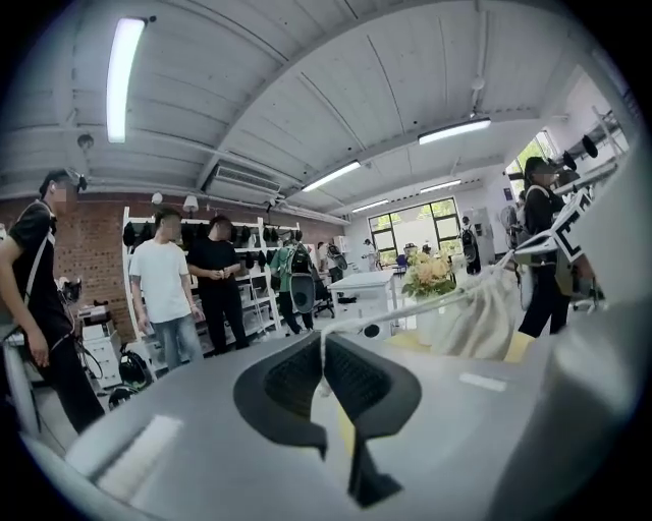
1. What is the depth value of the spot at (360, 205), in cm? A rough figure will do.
approx. 497 cm
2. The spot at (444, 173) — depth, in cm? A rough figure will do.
approx. 321 cm
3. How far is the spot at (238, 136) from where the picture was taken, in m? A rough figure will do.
approx. 1.67 m
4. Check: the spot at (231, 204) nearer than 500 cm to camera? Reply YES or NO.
YES
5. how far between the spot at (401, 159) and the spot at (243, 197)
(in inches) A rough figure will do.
approx. 138 in
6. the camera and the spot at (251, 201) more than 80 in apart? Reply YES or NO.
YES
